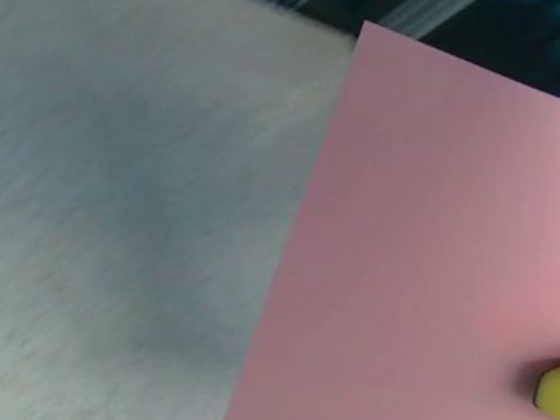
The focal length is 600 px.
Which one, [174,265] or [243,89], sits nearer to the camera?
[174,265]

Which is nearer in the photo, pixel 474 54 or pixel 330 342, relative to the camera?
pixel 330 342

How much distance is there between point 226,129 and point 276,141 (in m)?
0.069

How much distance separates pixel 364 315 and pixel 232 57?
438 mm

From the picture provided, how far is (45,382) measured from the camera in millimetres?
321

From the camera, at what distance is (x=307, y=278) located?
0.221 metres

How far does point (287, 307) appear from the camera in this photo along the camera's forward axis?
0.224 meters

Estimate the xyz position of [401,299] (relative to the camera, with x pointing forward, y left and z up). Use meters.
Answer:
(0.217, -0.045, -0.033)

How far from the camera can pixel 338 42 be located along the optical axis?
0.819 metres

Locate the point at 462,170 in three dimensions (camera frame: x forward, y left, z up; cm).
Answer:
(20.6, -6.3, 1.3)

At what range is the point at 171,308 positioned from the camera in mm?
407

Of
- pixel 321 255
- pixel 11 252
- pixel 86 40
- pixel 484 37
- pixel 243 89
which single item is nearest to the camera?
pixel 321 255

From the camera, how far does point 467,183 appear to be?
207mm

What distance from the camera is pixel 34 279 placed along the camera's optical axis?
0.345 m

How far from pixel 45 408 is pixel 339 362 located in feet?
0.592

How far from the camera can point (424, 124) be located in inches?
8.08

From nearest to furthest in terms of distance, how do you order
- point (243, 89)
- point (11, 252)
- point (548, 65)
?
1. point (11, 252)
2. point (243, 89)
3. point (548, 65)

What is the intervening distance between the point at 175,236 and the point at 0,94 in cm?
14.6

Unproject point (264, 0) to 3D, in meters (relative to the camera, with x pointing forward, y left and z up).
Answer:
(0.712, 0.017, 0.240)

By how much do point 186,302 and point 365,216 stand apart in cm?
23.6

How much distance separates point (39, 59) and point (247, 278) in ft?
0.714

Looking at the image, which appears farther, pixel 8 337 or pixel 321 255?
pixel 8 337

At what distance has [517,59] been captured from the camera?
2.576 feet
